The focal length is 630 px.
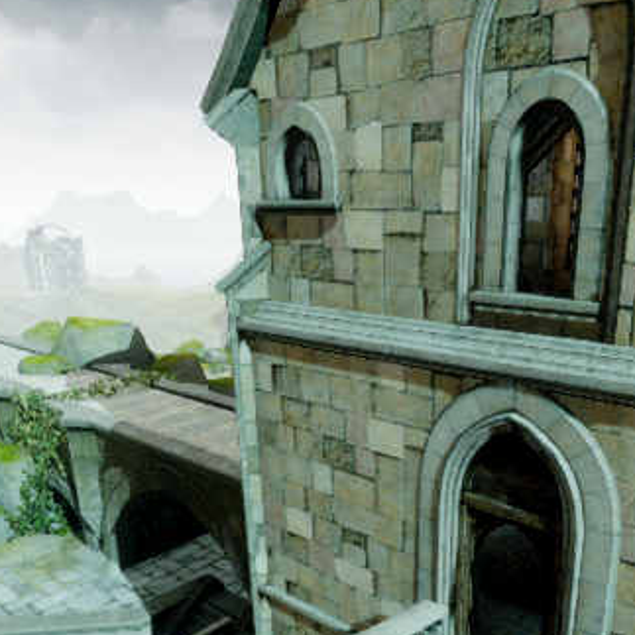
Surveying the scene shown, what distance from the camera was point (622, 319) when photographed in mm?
5904

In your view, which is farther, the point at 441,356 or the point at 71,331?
the point at 71,331

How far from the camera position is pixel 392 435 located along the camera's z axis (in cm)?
796

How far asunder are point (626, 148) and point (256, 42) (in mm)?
5102

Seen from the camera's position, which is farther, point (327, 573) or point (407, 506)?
point (327, 573)

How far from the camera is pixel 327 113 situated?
331 inches

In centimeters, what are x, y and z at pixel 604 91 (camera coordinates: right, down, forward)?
(270, -207, 597)

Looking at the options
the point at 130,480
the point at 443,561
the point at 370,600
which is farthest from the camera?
the point at 130,480

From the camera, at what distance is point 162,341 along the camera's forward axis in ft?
275

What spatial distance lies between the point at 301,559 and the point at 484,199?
6135 millimetres

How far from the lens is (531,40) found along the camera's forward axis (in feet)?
21.2

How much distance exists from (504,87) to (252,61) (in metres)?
3.74

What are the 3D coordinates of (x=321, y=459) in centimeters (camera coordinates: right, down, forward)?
(7, 208, 900)

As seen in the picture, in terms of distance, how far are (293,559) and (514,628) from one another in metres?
3.63

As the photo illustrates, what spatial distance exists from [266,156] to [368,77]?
1.97 metres

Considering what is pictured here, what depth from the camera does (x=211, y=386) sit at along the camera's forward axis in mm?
29239

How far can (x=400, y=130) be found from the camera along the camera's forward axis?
7.62 meters

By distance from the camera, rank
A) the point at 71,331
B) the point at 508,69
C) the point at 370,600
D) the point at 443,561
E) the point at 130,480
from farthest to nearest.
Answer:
the point at 71,331, the point at 130,480, the point at 370,600, the point at 443,561, the point at 508,69

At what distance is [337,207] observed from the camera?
8.34 m

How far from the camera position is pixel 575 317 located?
246 inches

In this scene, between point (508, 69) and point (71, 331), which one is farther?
point (71, 331)

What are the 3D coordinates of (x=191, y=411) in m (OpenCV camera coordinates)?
(-3.93, 3.16, 20.80)

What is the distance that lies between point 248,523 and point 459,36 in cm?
750
